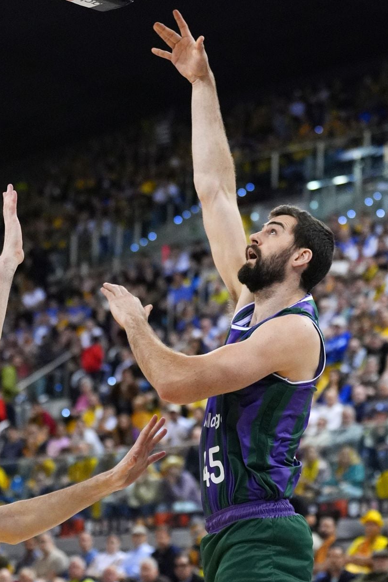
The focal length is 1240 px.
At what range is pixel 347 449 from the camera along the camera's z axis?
46.7ft

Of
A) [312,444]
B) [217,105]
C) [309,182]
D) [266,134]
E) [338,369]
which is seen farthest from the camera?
[266,134]

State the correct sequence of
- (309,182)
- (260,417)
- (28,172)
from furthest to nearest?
(28,172) → (309,182) → (260,417)

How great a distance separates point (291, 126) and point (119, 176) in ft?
15.2

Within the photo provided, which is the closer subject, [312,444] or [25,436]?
[312,444]

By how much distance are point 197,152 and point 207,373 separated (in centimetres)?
155

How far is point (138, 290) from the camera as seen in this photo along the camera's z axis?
75.1 feet

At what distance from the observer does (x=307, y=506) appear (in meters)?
14.2

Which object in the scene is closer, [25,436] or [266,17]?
[25,436]

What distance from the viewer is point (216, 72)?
93.0ft

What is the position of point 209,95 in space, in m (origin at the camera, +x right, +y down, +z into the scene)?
(0.08, -0.96, 6.12)

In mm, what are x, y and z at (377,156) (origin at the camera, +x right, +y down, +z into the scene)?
(3207, -2349, 21783)

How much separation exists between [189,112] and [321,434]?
1684cm

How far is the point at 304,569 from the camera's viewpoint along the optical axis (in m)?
5.04

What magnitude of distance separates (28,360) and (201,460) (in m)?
18.0

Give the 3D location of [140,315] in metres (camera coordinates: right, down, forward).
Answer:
(-0.22, 0.10, 5.08)

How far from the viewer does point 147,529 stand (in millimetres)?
15805

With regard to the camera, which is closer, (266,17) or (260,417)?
(260,417)

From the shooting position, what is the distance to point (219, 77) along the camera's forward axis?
94.4ft

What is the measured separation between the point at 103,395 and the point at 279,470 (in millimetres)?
15653

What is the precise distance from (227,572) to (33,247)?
22787 mm

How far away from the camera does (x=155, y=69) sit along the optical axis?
93.0 ft

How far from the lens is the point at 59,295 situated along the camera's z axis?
25134 mm
